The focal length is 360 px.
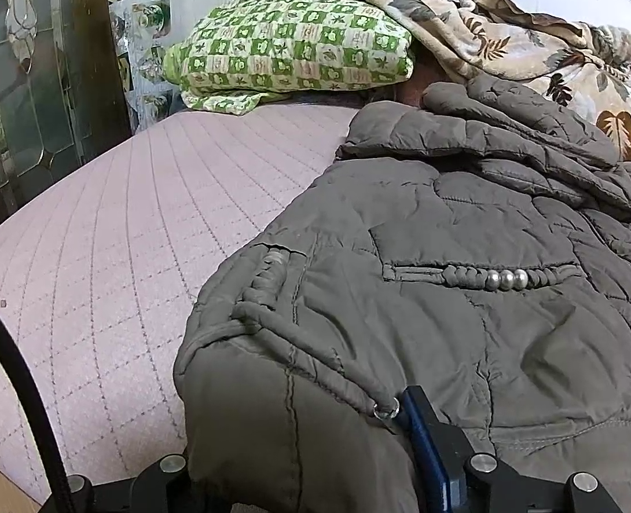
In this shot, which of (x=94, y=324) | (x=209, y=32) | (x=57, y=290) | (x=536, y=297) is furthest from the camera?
(x=209, y=32)

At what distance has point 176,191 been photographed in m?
0.360

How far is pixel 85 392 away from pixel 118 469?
2.08 inches

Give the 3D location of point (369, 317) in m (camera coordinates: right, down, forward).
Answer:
(0.023, 0.026, 0.148)

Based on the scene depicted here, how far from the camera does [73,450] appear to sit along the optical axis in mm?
125

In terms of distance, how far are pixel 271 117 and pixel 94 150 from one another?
0.656 metres

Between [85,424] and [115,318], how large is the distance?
75mm

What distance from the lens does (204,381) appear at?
3.68 inches

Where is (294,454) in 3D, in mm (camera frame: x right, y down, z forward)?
(-6, 48, 77)

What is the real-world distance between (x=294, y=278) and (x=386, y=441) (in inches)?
3.50

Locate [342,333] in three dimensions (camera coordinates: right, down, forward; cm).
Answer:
(1.1, 3.0, 13.4)

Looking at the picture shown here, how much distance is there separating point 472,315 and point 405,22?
61.6cm

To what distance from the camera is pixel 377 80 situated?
0.600 metres

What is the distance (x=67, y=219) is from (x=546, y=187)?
49.6cm

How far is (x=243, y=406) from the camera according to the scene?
0.086 metres

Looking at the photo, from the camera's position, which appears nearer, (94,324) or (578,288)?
(578,288)

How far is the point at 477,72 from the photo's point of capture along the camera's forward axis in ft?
1.799

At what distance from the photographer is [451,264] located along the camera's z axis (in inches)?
7.10

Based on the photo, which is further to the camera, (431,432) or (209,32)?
(209,32)

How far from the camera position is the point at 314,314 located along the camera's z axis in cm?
14.0

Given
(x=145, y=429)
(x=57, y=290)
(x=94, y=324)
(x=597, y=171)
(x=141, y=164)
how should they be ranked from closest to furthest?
1. (x=145, y=429)
2. (x=94, y=324)
3. (x=57, y=290)
4. (x=597, y=171)
5. (x=141, y=164)

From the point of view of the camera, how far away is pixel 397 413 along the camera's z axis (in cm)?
9.5

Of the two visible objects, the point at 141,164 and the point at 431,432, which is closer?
the point at 431,432
